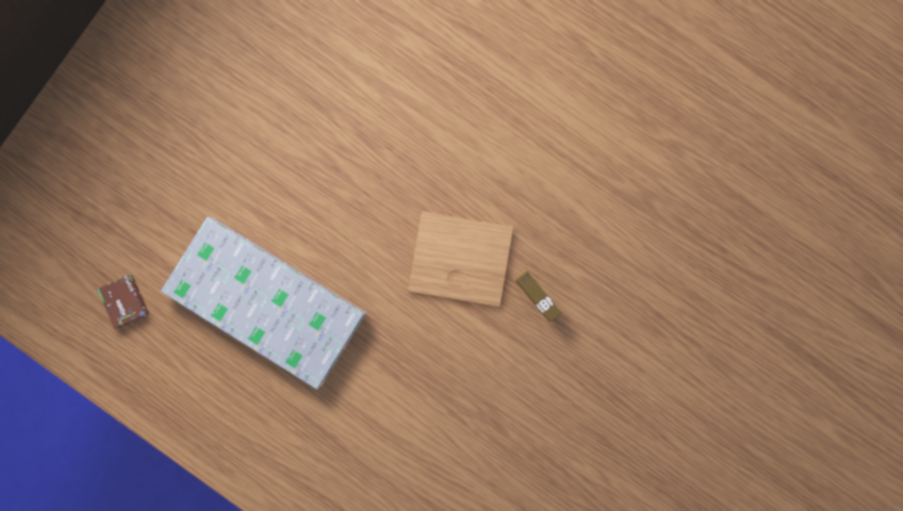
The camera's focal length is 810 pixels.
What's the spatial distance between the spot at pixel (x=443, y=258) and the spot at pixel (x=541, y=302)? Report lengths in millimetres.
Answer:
129 millimeters
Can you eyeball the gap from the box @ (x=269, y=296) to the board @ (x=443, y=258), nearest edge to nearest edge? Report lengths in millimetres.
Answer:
57 millimeters
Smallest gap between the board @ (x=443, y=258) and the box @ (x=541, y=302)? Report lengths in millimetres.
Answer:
13 millimeters
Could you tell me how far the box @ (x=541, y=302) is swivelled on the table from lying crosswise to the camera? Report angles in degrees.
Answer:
51 deg
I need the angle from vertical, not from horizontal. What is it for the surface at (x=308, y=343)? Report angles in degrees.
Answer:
90 deg
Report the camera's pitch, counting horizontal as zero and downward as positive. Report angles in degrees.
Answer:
88 deg
